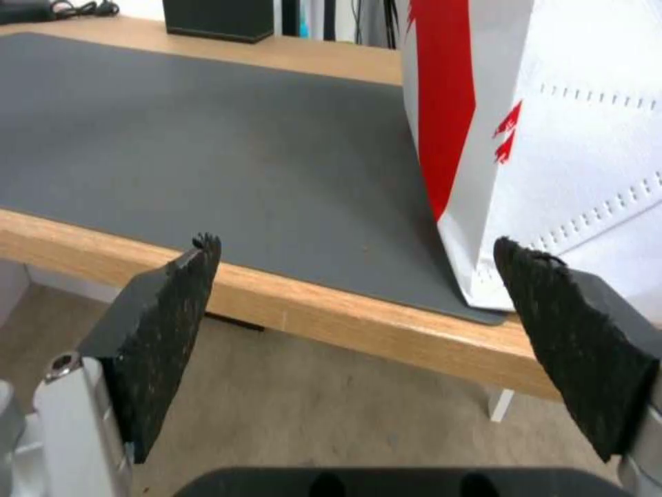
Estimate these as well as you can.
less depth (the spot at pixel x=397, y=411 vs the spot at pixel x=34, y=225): spot at pixel x=34, y=225
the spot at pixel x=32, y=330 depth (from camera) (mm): 1197
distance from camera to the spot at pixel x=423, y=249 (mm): 264
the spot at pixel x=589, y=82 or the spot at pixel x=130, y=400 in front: spot at pixel x=130, y=400
